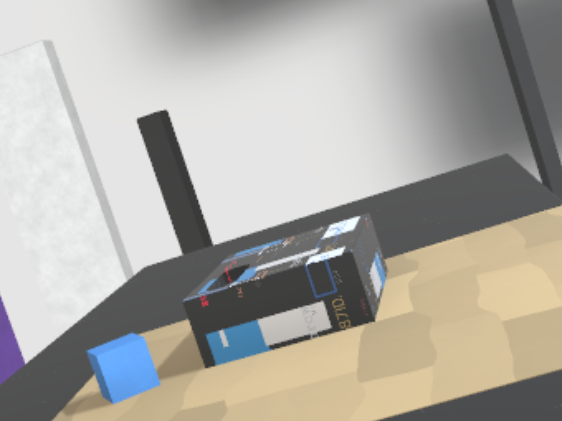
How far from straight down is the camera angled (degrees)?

roughly 84 deg

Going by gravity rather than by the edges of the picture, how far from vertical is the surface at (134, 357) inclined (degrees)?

roughly 0 deg

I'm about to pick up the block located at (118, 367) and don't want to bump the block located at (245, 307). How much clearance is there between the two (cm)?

roughly 3.2 cm

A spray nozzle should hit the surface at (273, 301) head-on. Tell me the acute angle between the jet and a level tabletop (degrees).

roughly 0 deg

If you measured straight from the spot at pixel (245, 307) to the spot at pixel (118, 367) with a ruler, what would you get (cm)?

roughly 9.5 cm

